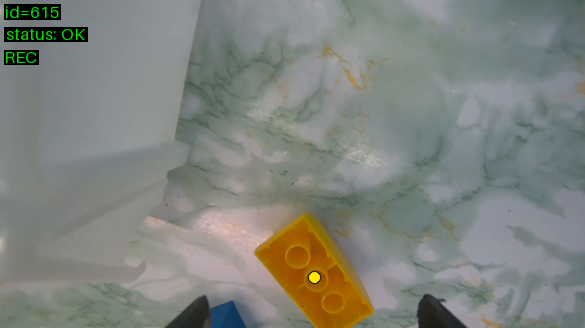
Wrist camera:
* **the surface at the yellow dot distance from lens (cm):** 12.2
